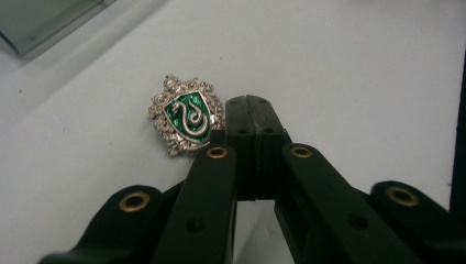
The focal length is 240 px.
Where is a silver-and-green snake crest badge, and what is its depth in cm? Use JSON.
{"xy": [187, 113], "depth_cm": 10.8}
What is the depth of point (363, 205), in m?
0.056
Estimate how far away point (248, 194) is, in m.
0.086
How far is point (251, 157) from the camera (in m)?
0.085
